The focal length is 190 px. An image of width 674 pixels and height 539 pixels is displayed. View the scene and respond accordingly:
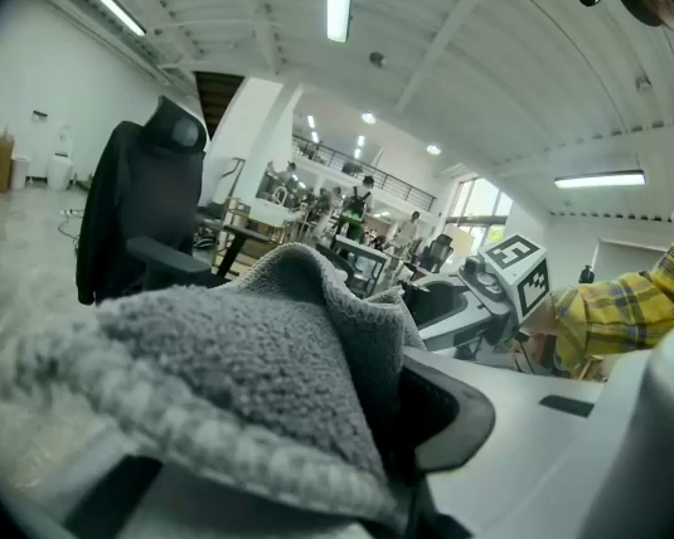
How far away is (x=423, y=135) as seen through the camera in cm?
222.6

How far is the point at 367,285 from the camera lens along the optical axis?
2670 mm

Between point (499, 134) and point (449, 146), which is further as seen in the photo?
point (449, 146)

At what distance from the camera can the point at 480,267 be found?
0.658ft

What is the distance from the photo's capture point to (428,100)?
172.5cm

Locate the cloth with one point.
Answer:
(236,358)

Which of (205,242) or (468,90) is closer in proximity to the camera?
(468,90)

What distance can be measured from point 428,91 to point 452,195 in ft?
11.297

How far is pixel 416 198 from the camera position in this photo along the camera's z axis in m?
4.510

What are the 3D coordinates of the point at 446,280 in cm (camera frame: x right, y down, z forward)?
(14.8, 1.7, 23.5)

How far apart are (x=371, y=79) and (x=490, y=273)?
2951 millimetres

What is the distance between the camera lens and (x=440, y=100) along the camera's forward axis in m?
1.633

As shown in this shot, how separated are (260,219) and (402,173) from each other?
13.113ft

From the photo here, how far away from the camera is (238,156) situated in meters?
2.833

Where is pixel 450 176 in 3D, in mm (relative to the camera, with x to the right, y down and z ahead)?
(3043, -2486, 4265)

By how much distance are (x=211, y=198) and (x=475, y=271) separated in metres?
3.586

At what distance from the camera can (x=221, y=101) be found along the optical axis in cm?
266.7

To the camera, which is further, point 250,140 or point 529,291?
point 250,140
